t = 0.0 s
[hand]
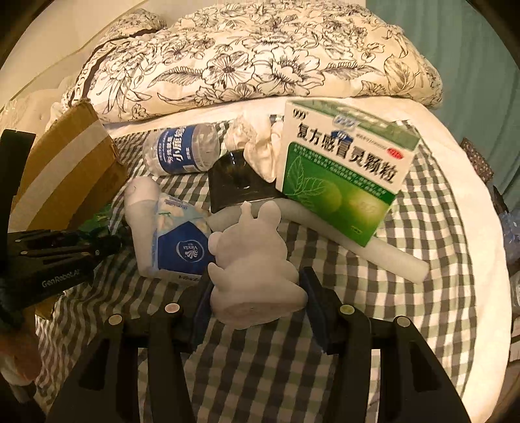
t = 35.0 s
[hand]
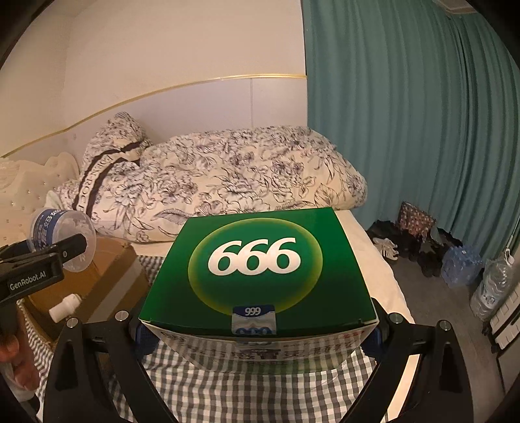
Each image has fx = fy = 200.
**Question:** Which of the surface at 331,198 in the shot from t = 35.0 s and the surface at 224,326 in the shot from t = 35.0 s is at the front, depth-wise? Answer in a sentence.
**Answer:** Measured from the camera, the closer of the surface at 331,198 in the shot from t = 35.0 s and the surface at 224,326 in the shot from t = 35.0 s is the surface at 224,326 in the shot from t = 35.0 s.

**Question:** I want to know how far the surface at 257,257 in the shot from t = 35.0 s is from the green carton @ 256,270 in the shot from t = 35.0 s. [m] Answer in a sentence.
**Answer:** The actual distance between the surface at 257,257 in the shot from t = 35.0 s and the green carton @ 256,270 in the shot from t = 35.0 s is close to 0.008 m.

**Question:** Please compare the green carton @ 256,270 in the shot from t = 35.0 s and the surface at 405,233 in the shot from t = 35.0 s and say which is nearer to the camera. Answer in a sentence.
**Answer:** Between the green carton @ 256,270 in the shot from t = 35.0 s and the surface at 405,233 in the shot from t = 35.0 s, the one closer to the camera is the green carton @ 256,270 in the shot from t = 35.0 s.

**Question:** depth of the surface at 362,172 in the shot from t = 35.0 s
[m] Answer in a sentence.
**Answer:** The range from the camera to the surface at 362,172 in the shot from t = 35.0 s is 1.297 m.

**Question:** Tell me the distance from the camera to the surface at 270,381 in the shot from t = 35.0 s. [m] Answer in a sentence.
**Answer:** Relative to the camera, the surface at 270,381 in the shot from t = 35.0 s sits at a depth of 0.241 m.

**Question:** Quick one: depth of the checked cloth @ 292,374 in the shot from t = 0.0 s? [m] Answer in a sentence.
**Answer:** Looking through the camera, the checked cloth @ 292,374 in the shot from t = 0.0 s is about 0.108 m away.

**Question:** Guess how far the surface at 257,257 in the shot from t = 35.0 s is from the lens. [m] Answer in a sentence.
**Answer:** The depth of the surface at 257,257 in the shot from t = 35.0 s is 0.094 m.

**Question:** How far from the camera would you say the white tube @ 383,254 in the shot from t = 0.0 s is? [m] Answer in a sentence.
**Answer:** Seen from the camera, the white tube @ 383,254 in the shot from t = 0.0 s lies at a depth of 0.137 m.

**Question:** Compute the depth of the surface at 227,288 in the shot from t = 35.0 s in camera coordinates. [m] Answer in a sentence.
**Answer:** Seen from the camera, the surface at 227,288 in the shot from t = 35.0 s lies at a depth of 0.081 m.

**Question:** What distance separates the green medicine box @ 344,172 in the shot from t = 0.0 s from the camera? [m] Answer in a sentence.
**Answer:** Looking through the camera, the green medicine box @ 344,172 in the shot from t = 0.0 s is about 0.114 m away.

